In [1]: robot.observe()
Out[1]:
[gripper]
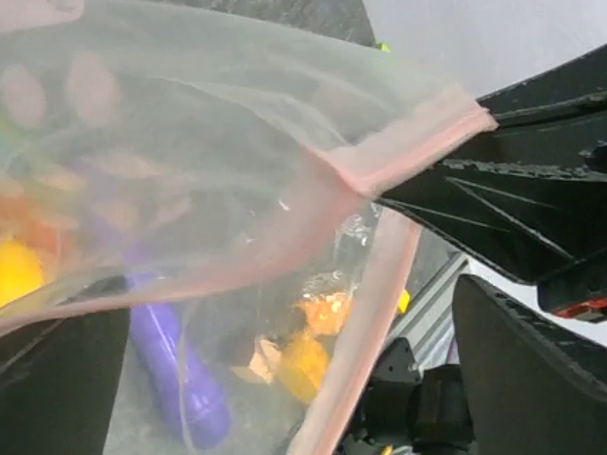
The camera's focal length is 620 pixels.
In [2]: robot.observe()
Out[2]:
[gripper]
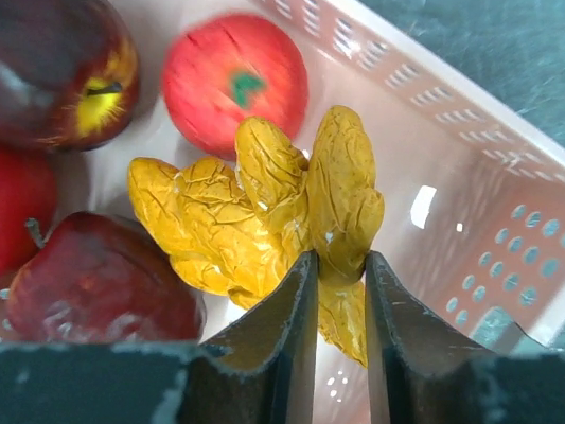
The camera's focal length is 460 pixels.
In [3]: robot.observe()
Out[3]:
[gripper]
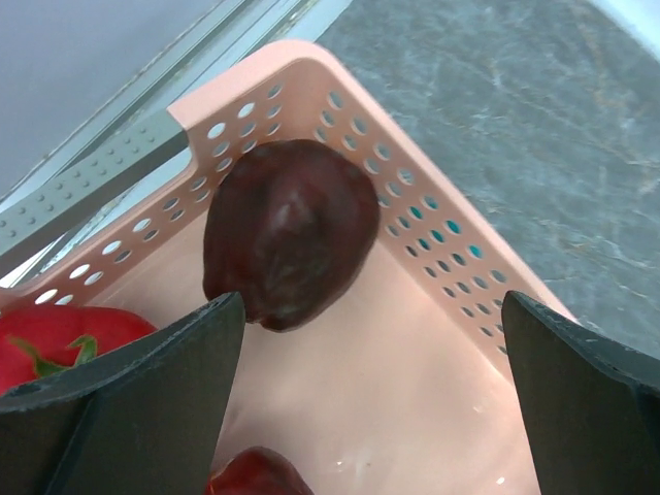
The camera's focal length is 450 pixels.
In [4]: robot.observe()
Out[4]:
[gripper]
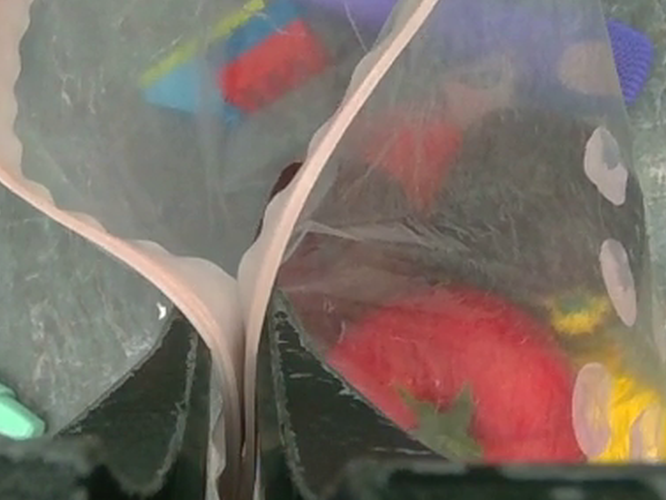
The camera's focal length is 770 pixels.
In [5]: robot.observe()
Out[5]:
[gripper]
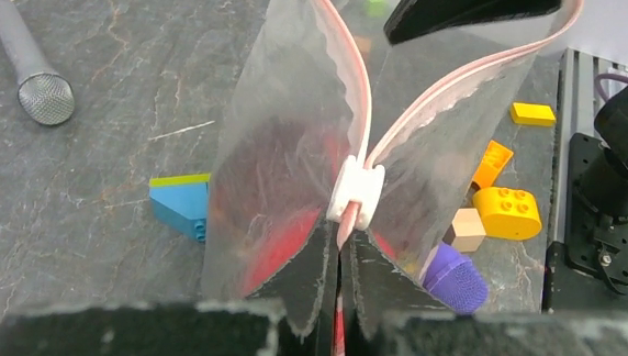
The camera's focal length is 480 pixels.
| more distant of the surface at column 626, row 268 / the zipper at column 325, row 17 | the surface at column 626, row 268 |
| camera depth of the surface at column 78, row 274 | 15.6 inches |
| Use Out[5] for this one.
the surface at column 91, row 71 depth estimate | 21.7 inches |
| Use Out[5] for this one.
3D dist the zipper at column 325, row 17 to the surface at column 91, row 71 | 19.4 inches |
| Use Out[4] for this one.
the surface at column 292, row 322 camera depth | 4.8 inches |
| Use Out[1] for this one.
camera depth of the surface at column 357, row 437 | 24.5 inches |
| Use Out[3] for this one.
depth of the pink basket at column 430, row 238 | 8.5 inches |
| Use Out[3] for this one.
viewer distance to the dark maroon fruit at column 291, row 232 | 6.9 inches |
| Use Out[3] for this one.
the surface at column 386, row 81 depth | 11.0 inches |
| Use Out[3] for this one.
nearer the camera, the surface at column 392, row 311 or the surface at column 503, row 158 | the surface at column 392, row 311 |
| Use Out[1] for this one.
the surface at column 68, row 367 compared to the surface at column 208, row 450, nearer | the surface at column 68, row 367 |
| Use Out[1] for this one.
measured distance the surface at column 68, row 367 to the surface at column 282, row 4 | 23.5 inches |
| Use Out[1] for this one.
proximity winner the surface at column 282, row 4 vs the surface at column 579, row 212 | the surface at column 579, row 212 |
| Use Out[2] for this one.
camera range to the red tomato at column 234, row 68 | 7.1 inches |
